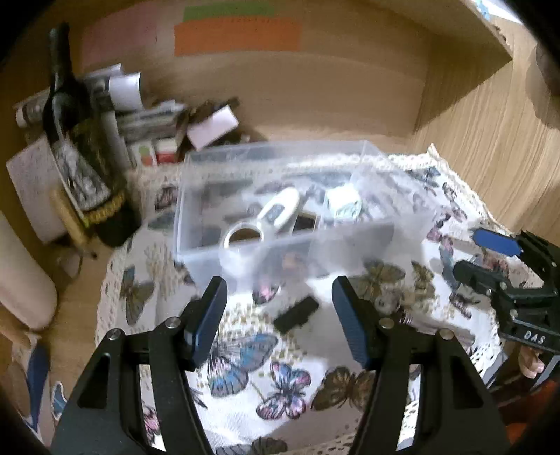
Between the surface at column 360, row 331 and the surface at column 356, row 369, what's the distance, in cm? Answer: 11.0 centimetres
Find the distance between the surface at column 347, row 242 and the camera. (in cm) Answer: 17.1 centimetres
camera to the surface at column 205, row 169 distance pls
(in cm) Answer: 27.0 centimetres
Is the surface at column 204, row 70 nearer than 10 centimetres to the camera or not? Answer yes or no. Answer: no
camera to the surface at column 360, row 331 distance pls
(in cm) Answer: 7.2 centimetres
Depth to the surface at column 389, row 71, please. (in cm) Answer: 31.5 centimetres
So how far is the surface at column 205, row 169 from the surface at column 389, row 71, in cm? Answer: 40.7 centimetres
